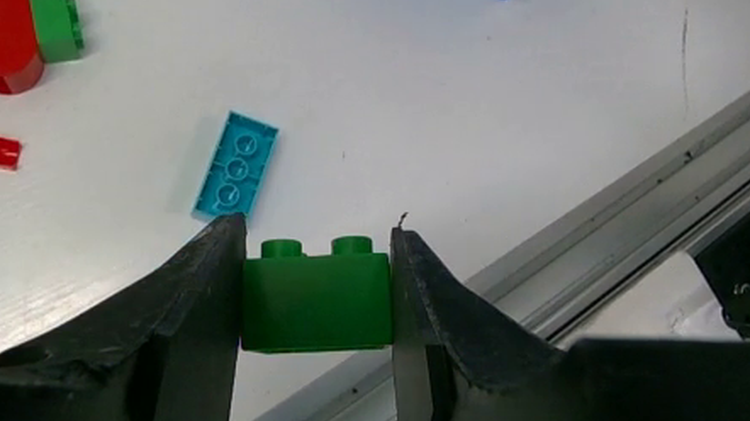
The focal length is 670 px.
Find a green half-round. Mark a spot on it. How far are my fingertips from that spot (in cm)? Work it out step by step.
Where the fingertips would meet: at (317, 238), depth ≈ 14.9 cm
Green half-round: at (58, 9), depth ≈ 36.8 cm
Ahead = object depth - fingertip depth = 36.8 - 14.9 = 21.9 cm
Right of the fingertips ≈ -15.3 cm
Down from the fingertips ≈ -10.3 cm
Distance = sqrt(ahead^2 + right^2 + down^2) = sqrt(21.9^2 + (-15.3)^2 + (-10.3)^2) = 28.6 cm
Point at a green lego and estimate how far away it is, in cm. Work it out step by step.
Position in the image: (314, 294)
Edge pixels: (314, 256), (317, 351)
Size in pixels = sqrt((317 - 314)^2 + (351 - 256)^2) = 95 px
Actual size ≈ 2.0 cm
Depth = focal length * actual size / size in pixels = 670 * 2.0 / 95 = 14.1 cm
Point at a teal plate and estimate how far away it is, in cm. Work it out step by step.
Position in the image: (238, 163)
Edge pixels: (211, 162), (262, 181)
Size in pixels = sqrt((262 - 211)^2 + (181 - 162)^2) = 54 px
Actual size ≈ 3.1 cm
Depth = focal length * actual size / size in pixels = 670 * 3.1 / 54 = 38.5 cm
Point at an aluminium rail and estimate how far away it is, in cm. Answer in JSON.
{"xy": [616, 228], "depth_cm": 48.4}
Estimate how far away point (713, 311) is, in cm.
47.3
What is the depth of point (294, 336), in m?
0.14
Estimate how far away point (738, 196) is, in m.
0.53
